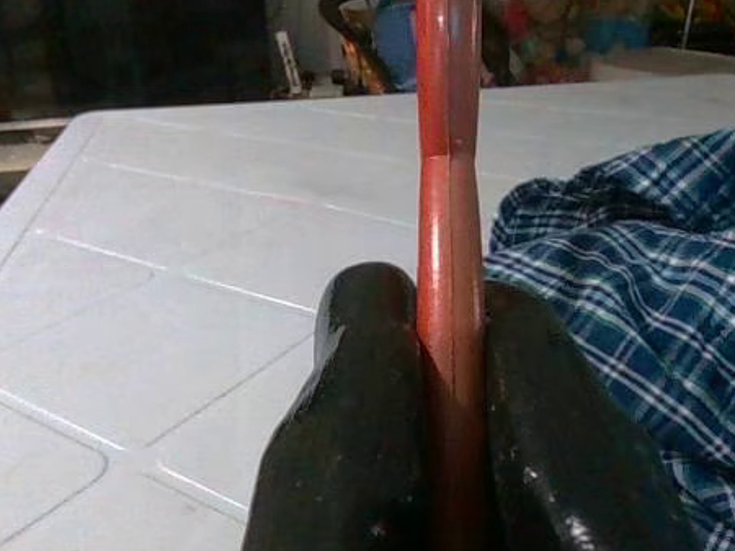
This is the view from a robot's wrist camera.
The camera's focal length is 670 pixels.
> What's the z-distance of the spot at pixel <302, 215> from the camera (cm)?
Around 44.6 centimeters.
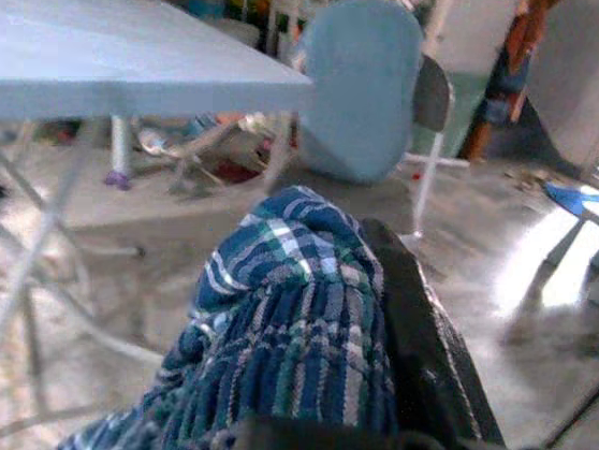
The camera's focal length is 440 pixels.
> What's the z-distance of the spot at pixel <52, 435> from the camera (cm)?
Around 82.7 centimeters.
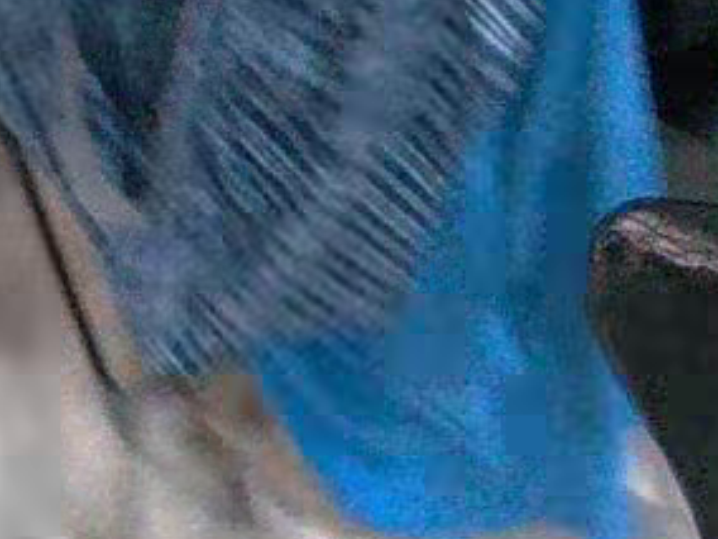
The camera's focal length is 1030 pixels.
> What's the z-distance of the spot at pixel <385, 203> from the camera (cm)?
Around 57.4 centimeters.
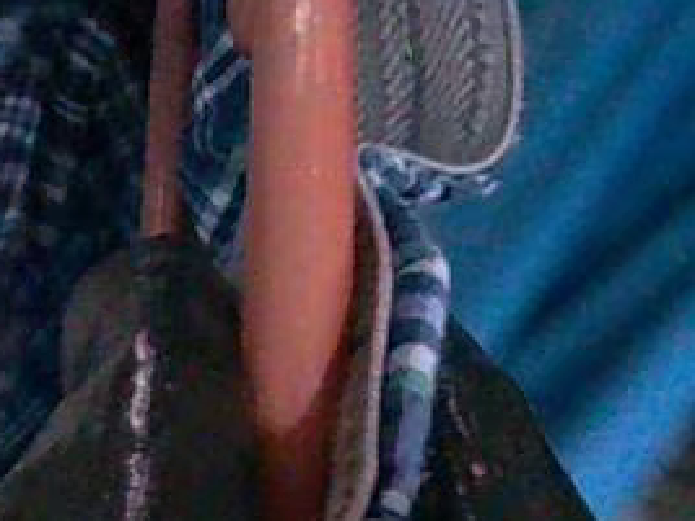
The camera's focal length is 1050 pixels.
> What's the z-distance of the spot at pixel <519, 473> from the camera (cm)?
Around 6.9 centimeters.
